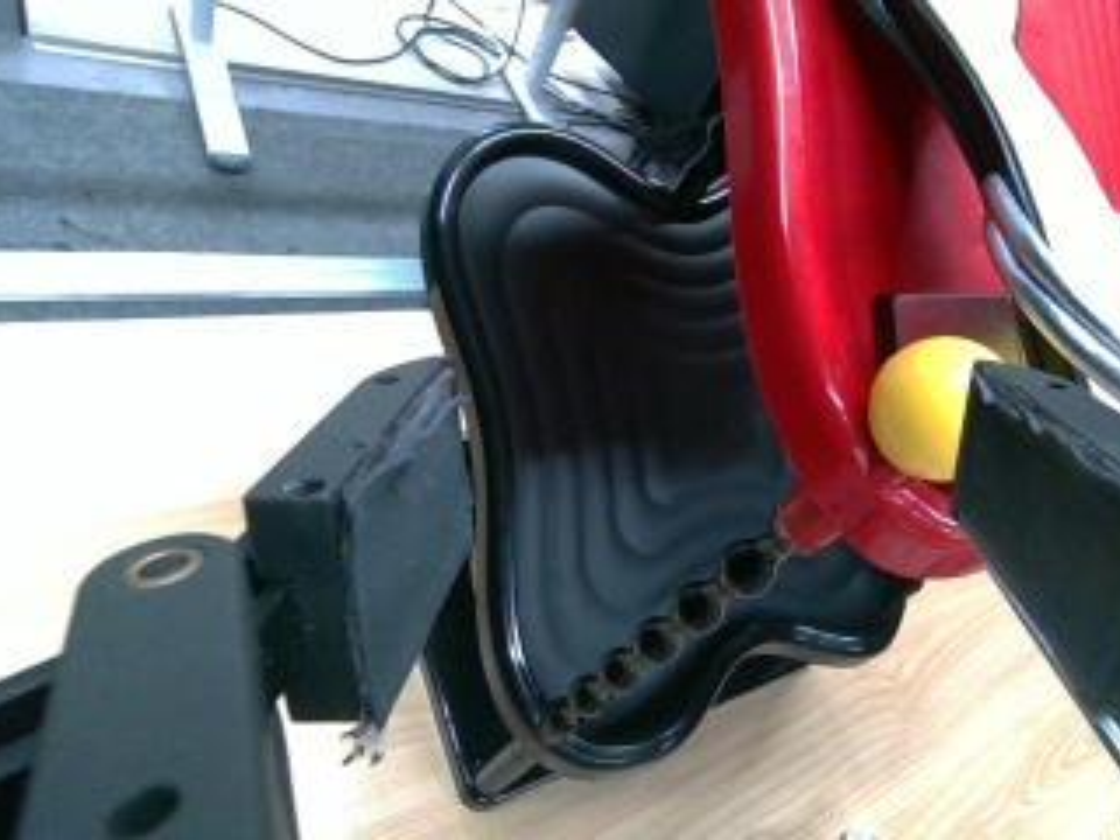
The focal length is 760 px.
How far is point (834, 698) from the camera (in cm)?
53.8
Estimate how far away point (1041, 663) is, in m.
0.67
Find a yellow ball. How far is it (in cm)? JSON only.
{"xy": [918, 390], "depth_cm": 16.1}
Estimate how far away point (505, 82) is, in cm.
197.8
